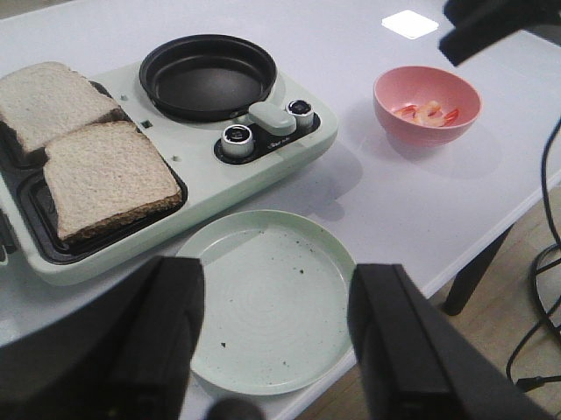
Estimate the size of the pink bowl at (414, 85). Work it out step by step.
True size ~ 13.4 cm
Edge pixels: (374, 106), (480, 106)
Size in pixels = 480 - 374 = 106 px
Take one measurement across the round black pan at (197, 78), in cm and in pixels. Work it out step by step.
True size ~ 16.2 cm
Edge pixels: (139, 77), (275, 77)
Size in pixels = 275 - 139 = 136 px
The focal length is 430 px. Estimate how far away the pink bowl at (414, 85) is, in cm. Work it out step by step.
Depth = focal length * true size / size in pixels = 430 * 13.4 / 106 = 54.4 cm
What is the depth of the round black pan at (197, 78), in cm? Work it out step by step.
Depth = focal length * true size / size in pixels = 430 * 16.2 / 136 = 51.2 cm
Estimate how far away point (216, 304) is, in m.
0.402
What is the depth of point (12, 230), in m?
0.387
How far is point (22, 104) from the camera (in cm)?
48.3
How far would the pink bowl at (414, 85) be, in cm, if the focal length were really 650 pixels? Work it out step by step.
Depth = focal length * true size / size in pixels = 650 * 13.4 / 106 = 82.2 cm
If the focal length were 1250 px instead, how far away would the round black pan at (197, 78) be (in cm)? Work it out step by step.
Depth = focal length * true size / size in pixels = 1250 * 16.2 / 136 = 148.9 cm
